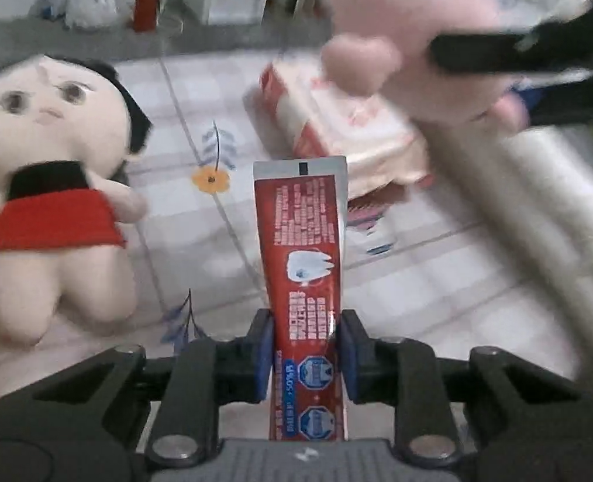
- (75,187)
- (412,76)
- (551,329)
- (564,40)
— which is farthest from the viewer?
(551,329)

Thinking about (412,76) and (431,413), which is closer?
(431,413)

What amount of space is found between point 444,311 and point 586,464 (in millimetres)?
331

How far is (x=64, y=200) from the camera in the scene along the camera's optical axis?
0.251 metres

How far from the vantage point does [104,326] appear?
0.928 ft

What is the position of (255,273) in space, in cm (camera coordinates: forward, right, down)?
(34.9, -3.3, 2.6)

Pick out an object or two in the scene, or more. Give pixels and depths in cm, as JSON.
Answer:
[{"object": "pink plush", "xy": [418, 35], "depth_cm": 17.9}, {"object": "white blanket roll", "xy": [565, 228], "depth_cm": 37.7}, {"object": "red toothpaste tube", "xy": [303, 252], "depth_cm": 13.7}, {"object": "red dress", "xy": [47, 174], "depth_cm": 24.9}]

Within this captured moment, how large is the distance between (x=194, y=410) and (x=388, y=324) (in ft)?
0.965

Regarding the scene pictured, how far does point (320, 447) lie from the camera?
0.063 metres

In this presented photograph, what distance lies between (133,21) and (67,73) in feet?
4.417

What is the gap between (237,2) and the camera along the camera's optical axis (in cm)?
151.3

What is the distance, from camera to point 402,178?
40.7cm

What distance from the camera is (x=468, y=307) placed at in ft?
1.229

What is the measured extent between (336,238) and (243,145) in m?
0.310

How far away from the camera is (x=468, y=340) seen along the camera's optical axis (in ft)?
1.138

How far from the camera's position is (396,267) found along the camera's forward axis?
38.9 centimetres

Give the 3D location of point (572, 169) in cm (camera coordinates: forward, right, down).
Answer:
(40.0, 29.8, -7.3)

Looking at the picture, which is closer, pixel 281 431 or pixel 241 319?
pixel 281 431
